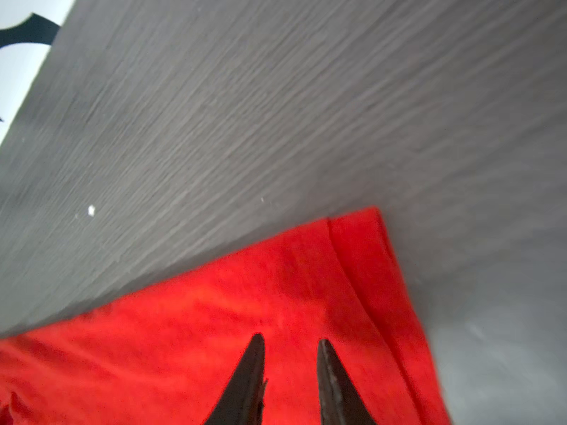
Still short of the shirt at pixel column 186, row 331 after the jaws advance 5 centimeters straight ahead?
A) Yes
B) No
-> B)
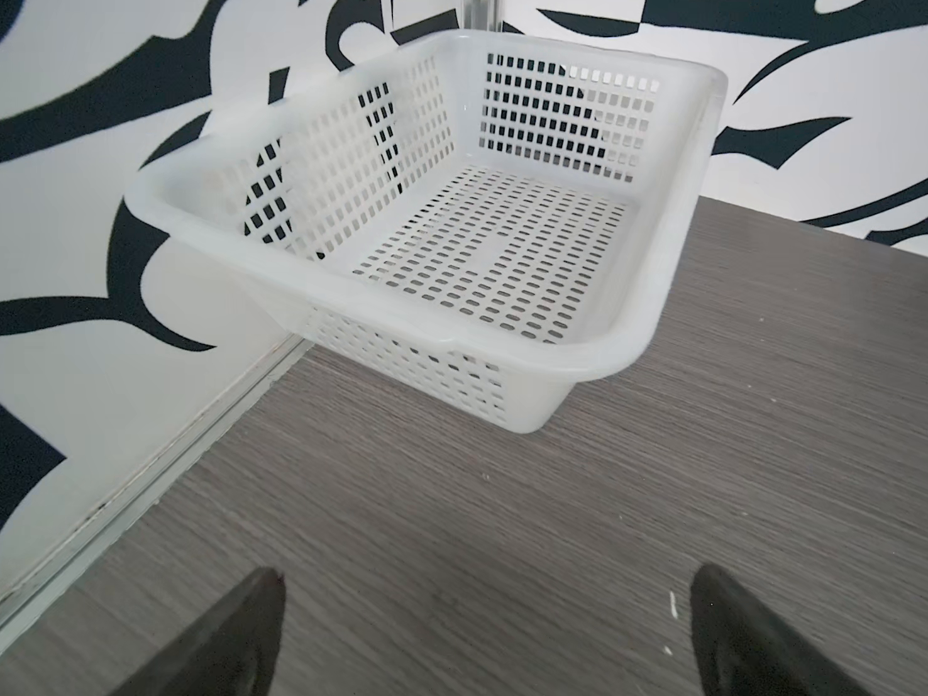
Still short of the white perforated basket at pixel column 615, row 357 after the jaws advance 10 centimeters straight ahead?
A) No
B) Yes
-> A)
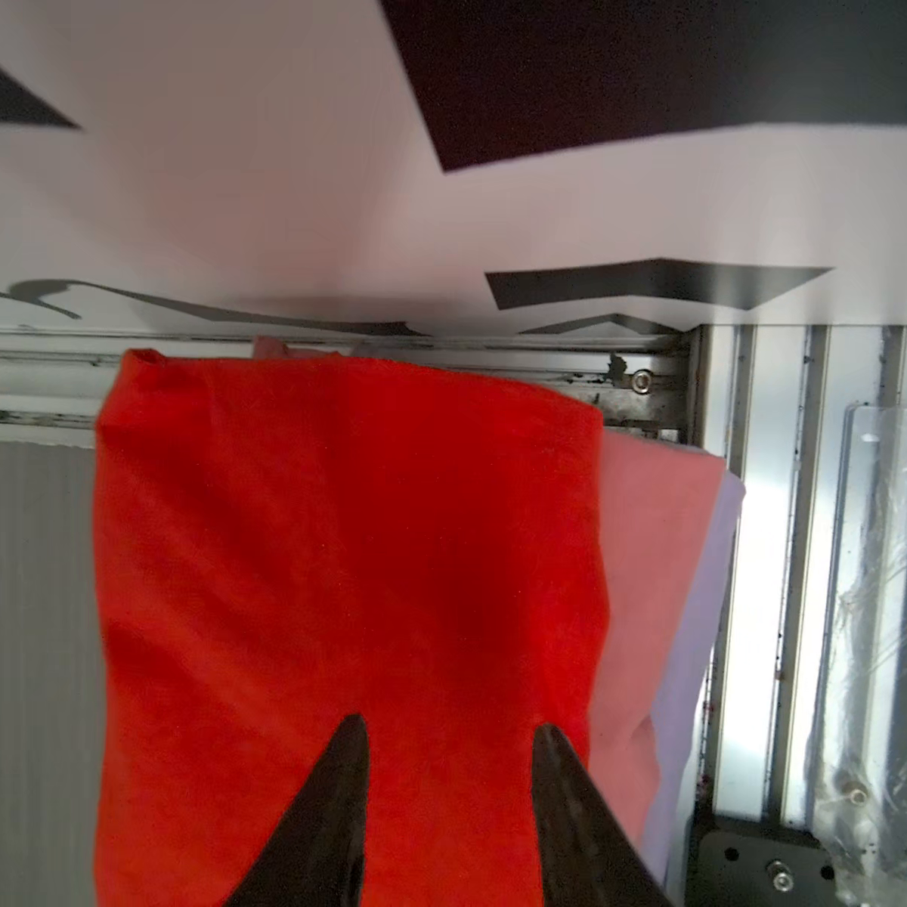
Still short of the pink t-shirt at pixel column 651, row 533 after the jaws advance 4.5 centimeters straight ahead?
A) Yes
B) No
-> A)
